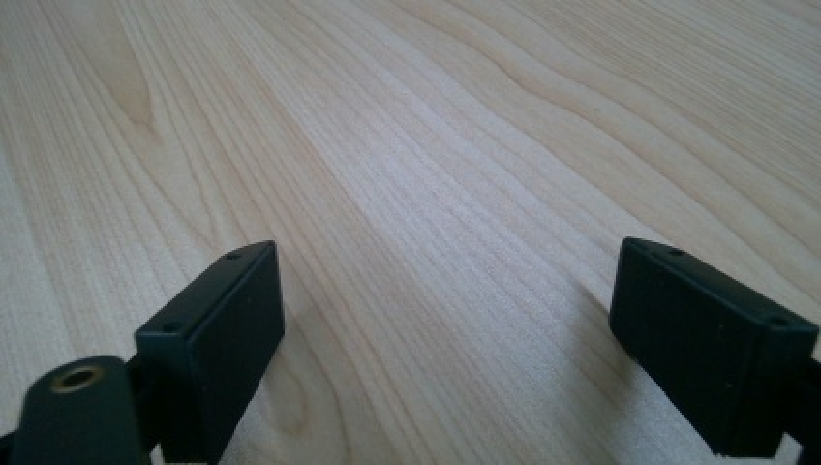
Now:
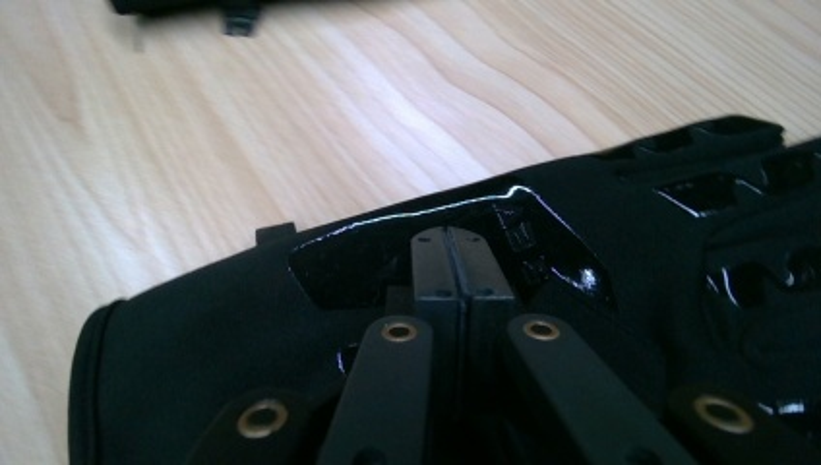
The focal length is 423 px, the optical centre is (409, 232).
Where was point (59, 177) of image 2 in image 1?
[130, 176]
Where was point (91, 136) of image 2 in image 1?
[164, 138]
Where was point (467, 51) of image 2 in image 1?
[539, 61]
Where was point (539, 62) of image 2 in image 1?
[613, 72]
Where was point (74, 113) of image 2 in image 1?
[148, 116]
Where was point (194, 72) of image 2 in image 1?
[267, 79]
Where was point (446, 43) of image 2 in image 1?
[517, 54]
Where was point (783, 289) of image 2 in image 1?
out of view
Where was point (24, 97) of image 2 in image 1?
[100, 103]
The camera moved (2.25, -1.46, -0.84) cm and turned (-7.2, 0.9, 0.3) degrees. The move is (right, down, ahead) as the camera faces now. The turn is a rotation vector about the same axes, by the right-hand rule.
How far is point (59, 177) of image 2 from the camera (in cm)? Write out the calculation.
In image 1: (130, 176)
Lens distortion: small
Corrected for the turn = (130, 176) rotated by (7.2, -0.9, -0.3) degrees = (113, 121)
Parallax in y = 121 - 177 = -56 px
Pixels from centre = 121 - 232 = -111 px
Depth = (focal length * move down - pixels from centre * move ahead) / parallax = (423 * (-1.46) - (-111) * (-0.84)) / (-56) = (-617.58 - 93.24) / (-56) = -710.82 / (-56) = 12.7 cm
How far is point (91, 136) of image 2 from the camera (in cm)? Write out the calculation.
In image 1: (164, 138)
Lens distortion: small
Corrected for the turn = (164, 138) rotated by (7.2, -0.9, -0.3) degrees = (145, 80)
Parallax in y = 80 - 136 = -56 px
Pixels from centre = 80 - 232 = -152 px
Depth = (focal length * move down - pixels from centre * move ahead) / parallax = (423 * (-1.46) - (-152) * (-0.84)) / (-56) = (-617.58 - 127.68) / (-56) = -745.26 / (-56) = 13.3 cm
